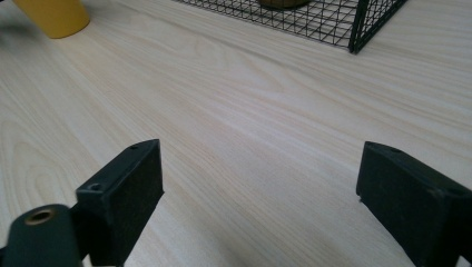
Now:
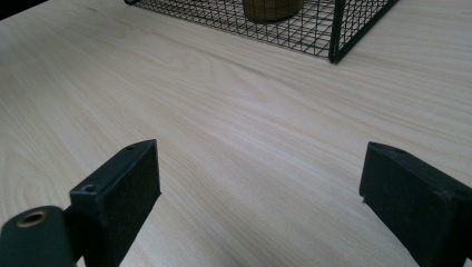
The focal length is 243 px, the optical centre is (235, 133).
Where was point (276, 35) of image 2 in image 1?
[292, 22]
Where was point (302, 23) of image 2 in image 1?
[319, 11]
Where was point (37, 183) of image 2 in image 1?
[48, 172]
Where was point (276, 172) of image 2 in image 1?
[299, 165]
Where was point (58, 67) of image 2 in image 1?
[63, 53]
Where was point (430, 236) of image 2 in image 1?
on the gripper
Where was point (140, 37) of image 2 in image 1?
[148, 23]
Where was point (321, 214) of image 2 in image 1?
[348, 208]
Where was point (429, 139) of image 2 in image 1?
[458, 133]
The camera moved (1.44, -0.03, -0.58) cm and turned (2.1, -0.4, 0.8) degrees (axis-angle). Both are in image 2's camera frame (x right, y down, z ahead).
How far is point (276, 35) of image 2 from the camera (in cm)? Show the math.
In image 1: (292, 22)
Lens distortion: small
Without the rotation = (292, 22) rotated by (-2.1, 0.4, -0.8) degrees = (291, 32)
Disparity in x = 291 - 276 = 15 px
Pixels from centre = 291 - 235 = 56 px
Depth = (focal length * move right - pixels from centre * move ahead) / disparity = (243 * 1.44 - 56 * (-0.58)) / 15 = (349.92 - (-32.48)) / 15 = 382.4 / 15 = 25.5 cm
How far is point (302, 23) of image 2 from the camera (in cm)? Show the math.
In image 1: (319, 11)
Lens distortion: small
Without the rotation = (319, 11) rotated by (-2.1, 0.4, -0.8) degrees = (318, 21)
Disparity in x = 318 - 302 = 16 px
Pixels from centre = 318 - 235 = 83 px
Depth = (focal length * move right - pixels from centre * move ahead) / disparity = (243 * 1.44 - 83 * (-0.58)) / 16 = (349.92 - (-48.14)) / 16 = 398.06 / 16 = 24.9 cm
